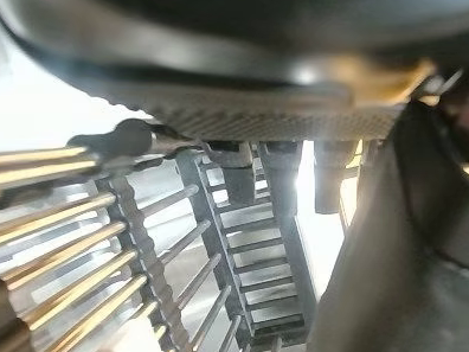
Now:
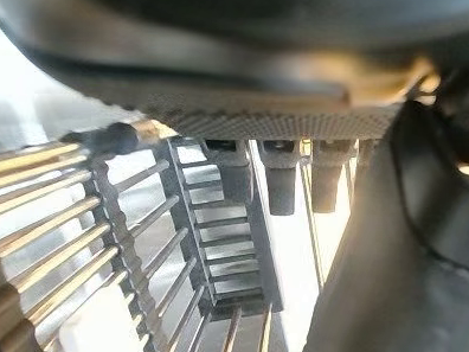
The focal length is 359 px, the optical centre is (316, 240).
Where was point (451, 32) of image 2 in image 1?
on the gripper
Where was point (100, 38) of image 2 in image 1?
on the gripper
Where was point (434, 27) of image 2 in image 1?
on the gripper
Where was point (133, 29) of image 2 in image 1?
on the gripper
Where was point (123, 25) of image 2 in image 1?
on the gripper
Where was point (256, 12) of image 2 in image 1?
on the gripper
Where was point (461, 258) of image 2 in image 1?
on the gripper
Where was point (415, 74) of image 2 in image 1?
on the gripper
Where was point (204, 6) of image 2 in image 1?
on the gripper
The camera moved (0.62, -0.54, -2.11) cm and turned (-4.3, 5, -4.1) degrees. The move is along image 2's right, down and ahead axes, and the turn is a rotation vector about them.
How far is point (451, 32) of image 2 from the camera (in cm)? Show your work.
Same point in image 1: it moves with the camera, so can't triangulate
Depth by eye ~ 4.6 cm
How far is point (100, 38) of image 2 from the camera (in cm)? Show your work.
Same point in image 1: it moves with the camera, so can't triangulate
Depth by eye ~ 5.0 cm
